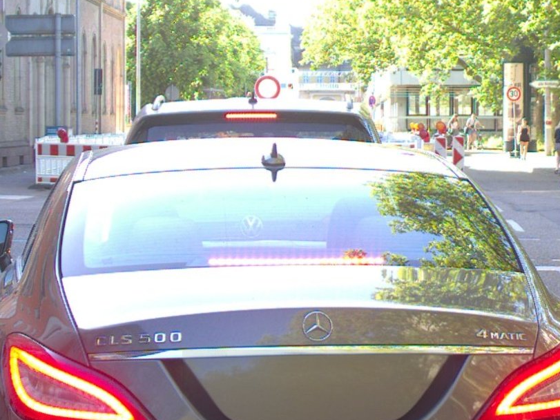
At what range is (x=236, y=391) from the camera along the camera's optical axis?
6203 mm

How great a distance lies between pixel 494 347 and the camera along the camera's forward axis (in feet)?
20.5

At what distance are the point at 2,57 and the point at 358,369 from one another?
5288 cm

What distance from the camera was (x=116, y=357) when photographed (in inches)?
243

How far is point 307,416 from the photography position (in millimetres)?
6180

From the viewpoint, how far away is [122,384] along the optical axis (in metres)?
6.24

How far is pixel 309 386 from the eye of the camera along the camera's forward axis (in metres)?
6.22

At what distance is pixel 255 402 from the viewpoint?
6.19m

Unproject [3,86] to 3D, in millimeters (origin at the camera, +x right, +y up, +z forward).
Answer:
(-6986, 3090, 59990)

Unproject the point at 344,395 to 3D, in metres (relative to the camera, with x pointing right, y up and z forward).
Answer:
(0.17, -0.48, 6.19)

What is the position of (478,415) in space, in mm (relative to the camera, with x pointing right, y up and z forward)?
(519, -536, 6206)

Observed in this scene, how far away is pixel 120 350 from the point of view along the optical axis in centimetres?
620

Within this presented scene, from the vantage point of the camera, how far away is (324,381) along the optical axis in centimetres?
618
